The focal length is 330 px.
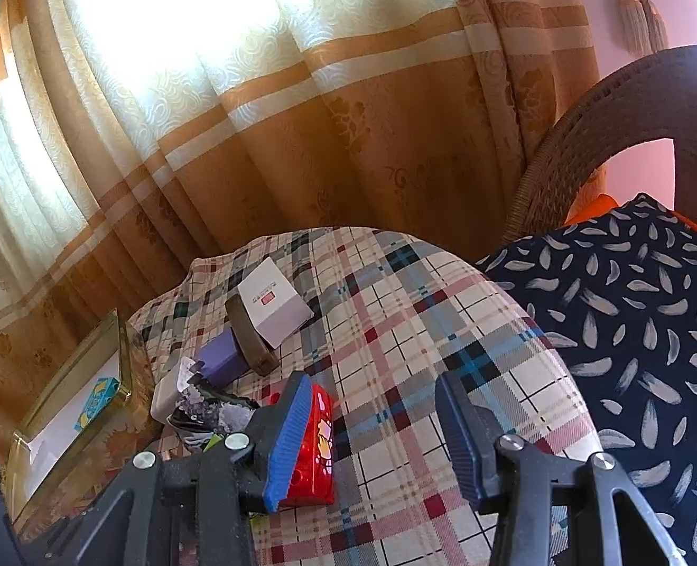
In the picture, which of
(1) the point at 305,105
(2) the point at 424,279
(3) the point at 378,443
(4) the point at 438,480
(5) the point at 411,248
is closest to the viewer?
(4) the point at 438,480

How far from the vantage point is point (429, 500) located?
0.11 meters

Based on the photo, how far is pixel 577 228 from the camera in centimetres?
27.6

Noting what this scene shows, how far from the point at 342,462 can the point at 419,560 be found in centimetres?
6.3

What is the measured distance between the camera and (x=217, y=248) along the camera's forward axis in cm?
60.2

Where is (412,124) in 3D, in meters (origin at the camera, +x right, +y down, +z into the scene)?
(0.087, -0.226, 0.417)

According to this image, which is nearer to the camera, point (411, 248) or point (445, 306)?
point (445, 306)

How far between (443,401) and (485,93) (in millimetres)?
354

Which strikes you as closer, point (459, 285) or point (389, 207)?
point (459, 285)

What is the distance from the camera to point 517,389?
12.4 cm

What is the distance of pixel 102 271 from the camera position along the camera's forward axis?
0.76m

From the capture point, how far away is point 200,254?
0.65 meters

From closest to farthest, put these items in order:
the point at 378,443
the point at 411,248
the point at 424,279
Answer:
the point at 378,443 < the point at 424,279 < the point at 411,248

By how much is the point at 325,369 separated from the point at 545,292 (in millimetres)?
187

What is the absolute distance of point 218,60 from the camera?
35.3 cm

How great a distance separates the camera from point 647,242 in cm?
21.5

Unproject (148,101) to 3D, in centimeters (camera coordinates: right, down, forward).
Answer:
(-33.3, -29.8, 39.7)

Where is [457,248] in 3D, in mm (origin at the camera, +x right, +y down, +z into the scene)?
(186, -61, 532)

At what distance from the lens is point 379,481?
125 millimetres

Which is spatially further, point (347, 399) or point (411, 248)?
point (411, 248)

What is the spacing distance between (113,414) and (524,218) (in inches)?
17.14

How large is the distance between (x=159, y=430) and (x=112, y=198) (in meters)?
0.54

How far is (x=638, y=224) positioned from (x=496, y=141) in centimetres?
19.5
